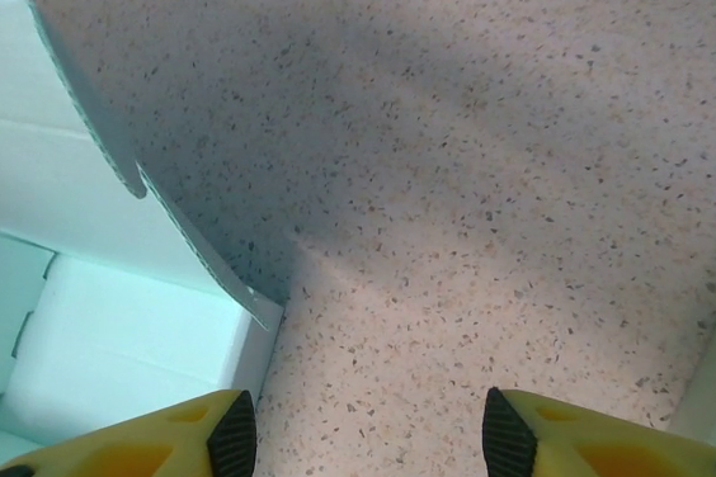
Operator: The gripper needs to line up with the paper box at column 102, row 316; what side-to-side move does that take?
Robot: Close to 0.145 m to the left.
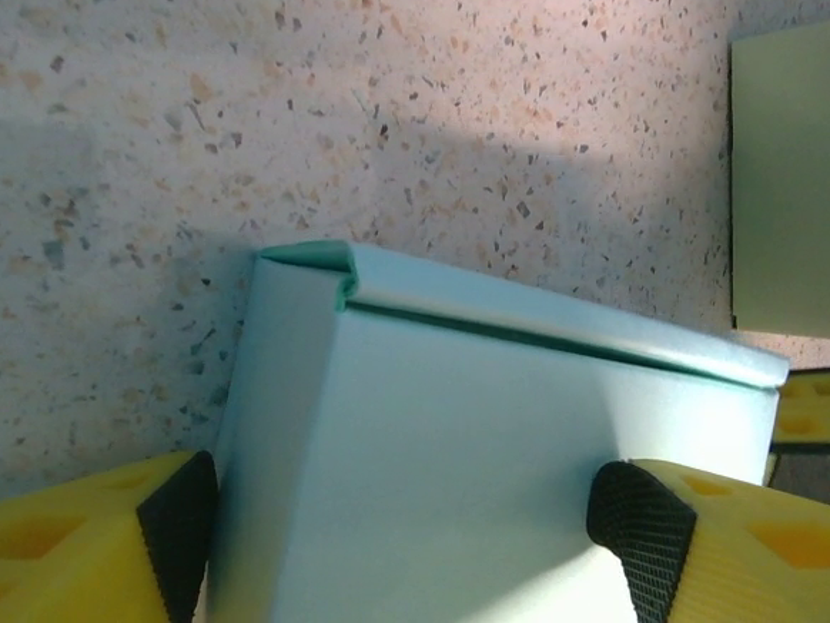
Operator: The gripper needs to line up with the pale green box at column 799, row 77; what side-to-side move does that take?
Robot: Close to 0.120 m to the right.
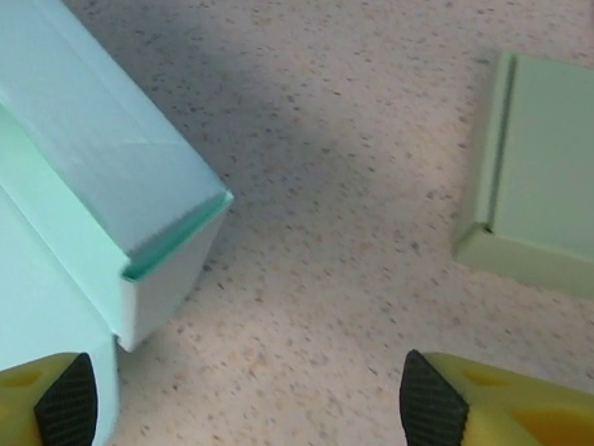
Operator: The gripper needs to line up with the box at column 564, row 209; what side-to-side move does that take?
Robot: Close to 0.144 m to the right.
